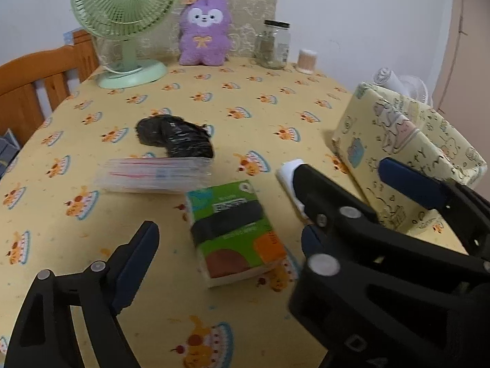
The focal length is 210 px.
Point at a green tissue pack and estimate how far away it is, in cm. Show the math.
Location: (235, 232)
Endpoints: (192, 242), (269, 221)
Apparent span = sqrt((269 - 192)^2 + (242 - 221)^2) = 80 px
True span ≈ 5.4 cm
Depth = focal length * true span / apparent span = 210 * 5.4 / 80 = 14.2 cm
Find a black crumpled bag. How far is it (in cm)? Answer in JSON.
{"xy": [175, 136], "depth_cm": 20.6}
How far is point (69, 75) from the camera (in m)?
0.507
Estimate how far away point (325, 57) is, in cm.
63.7
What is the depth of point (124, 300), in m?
0.062
